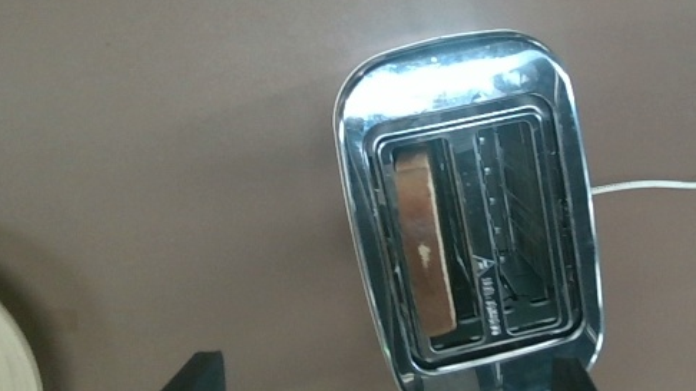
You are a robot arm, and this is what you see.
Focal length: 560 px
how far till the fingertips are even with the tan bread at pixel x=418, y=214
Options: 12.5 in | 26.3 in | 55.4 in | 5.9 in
5.9 in
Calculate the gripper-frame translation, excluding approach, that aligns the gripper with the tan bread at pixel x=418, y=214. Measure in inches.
Right 0.2 in, up 0.6 in.
